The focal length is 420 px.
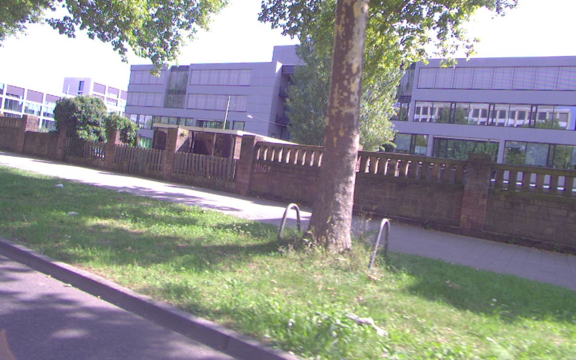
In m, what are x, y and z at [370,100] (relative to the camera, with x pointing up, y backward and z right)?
(5.88, -32.21, 6.29)

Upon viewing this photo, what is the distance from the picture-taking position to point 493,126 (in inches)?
1750

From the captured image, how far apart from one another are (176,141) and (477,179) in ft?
45.2

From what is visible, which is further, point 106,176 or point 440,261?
point 106,176

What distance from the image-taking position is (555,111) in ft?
146

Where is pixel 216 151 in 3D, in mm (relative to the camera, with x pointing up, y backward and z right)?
(1347, -20976, -3497)

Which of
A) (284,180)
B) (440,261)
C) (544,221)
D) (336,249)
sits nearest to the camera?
(336,249)

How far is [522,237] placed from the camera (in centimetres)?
1275

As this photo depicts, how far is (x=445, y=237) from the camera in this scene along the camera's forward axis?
12.7 m

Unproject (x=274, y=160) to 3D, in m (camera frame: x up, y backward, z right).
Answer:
(0.82, -17.91, -0.59)

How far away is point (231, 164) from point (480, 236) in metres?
10.5

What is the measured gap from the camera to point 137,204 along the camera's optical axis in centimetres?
1103

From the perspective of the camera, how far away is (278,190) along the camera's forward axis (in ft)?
57.6

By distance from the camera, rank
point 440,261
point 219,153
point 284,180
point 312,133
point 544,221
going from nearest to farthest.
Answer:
1. point 440,261
2. point 544,221
3. point 284,180
4. point 219,153
5. point 312,133

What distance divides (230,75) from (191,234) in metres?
59.3

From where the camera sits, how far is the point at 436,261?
8062 mm

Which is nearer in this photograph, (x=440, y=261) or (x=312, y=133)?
(x=440, y=261)

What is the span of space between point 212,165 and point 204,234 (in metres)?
12.0

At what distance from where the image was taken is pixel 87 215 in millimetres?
8299

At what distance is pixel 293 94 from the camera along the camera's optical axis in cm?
3172

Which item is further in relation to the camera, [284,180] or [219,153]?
[219,153]

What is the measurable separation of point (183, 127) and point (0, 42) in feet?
56.7

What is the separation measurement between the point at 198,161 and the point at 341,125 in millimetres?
14151
